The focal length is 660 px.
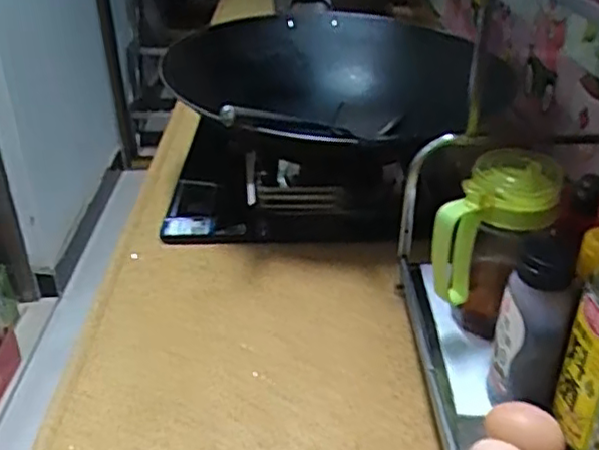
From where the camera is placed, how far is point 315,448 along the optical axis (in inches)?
21.02

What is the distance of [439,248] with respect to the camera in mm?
534

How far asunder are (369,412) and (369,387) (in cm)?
2.9

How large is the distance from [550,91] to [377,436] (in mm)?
553

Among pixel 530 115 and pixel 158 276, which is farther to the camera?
pixel 530 115

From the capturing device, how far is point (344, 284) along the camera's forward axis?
2.417 ft

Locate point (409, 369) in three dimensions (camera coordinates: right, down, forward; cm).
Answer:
(10.2, 13.3, 60.8)

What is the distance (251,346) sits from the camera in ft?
2.122

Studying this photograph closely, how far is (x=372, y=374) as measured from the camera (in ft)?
1.986

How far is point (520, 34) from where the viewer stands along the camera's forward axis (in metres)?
0.992

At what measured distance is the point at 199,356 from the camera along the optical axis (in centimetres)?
63.4

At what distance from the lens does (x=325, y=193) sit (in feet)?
2.743

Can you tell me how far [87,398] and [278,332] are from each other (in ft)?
0.614

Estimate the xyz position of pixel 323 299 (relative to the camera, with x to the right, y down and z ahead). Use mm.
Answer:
(26, 81, 712)

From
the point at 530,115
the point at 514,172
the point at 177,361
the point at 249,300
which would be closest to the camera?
the point at 514,172

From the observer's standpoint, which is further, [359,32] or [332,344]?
[359,32]

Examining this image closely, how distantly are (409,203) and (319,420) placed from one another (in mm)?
226

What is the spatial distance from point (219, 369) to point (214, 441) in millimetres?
87

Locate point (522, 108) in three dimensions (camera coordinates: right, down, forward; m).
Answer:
(0.305, -0.159, 0.897)

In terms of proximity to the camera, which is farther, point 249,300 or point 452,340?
point 249,300

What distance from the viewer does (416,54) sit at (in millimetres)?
909

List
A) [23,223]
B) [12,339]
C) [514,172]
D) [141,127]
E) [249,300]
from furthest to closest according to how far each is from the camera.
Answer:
1. [141,127]
2. [23,223]
3. [12,339]
4. [249,300]
5. [514,172]

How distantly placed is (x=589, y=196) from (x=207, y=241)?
0.433m
